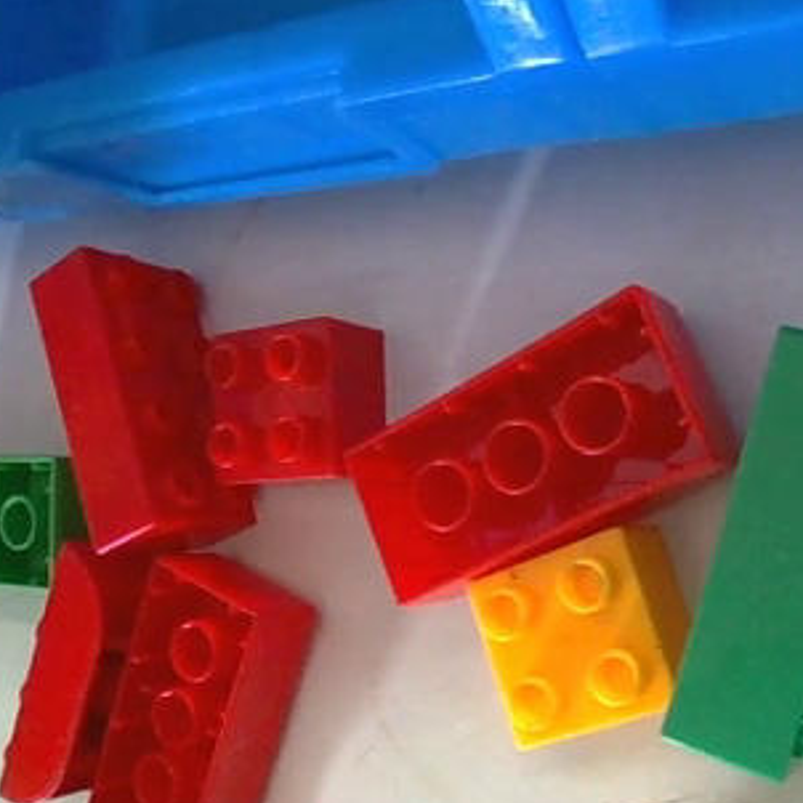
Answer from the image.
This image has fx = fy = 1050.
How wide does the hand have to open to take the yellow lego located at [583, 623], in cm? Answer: 3.5 centimetres
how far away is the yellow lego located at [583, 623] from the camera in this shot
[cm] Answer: 17.7 centimetres
